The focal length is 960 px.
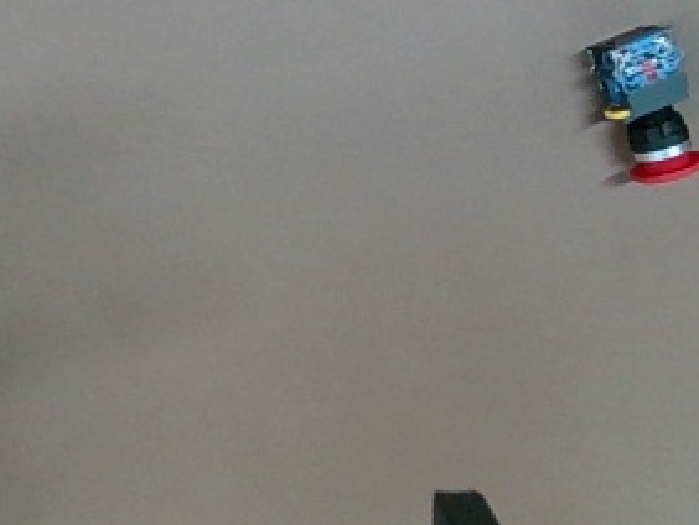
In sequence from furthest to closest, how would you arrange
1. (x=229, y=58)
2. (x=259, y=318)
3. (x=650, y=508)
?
(x=650, y=508) → (x=259, y=318) → (x=229, y=58)

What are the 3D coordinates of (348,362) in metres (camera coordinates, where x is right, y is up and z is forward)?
(-0.002, -0.054, 0.540)

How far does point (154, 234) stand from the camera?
49.3cm

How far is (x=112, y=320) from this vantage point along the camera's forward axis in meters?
0.502

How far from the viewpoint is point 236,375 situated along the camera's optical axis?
20.76 inches

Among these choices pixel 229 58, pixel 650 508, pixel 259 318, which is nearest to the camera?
pixel 229 58

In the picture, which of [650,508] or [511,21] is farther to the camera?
[650,508]

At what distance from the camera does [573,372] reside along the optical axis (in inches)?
22.58

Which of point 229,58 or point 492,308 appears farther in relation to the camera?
point 492,308

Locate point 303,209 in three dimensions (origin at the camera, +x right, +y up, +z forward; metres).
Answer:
(-0.025, 0.028, 0.508)

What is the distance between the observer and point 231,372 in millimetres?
526

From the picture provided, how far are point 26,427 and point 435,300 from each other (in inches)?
9.14

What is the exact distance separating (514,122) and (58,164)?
0.240 metres

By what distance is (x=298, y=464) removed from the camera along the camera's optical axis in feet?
1.810

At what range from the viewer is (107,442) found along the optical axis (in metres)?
0.522

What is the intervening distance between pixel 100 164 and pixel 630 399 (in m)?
0.332

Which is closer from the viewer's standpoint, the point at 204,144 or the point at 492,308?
the point at 204,144

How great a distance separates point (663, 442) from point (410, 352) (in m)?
0.167

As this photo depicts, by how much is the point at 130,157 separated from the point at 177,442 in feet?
0.531

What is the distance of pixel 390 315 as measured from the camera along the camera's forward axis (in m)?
0.537

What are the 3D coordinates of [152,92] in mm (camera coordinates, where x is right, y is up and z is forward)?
(-99, 85, 471)

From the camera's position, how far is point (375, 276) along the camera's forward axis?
52.8cm

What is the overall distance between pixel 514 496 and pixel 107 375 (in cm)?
24.7
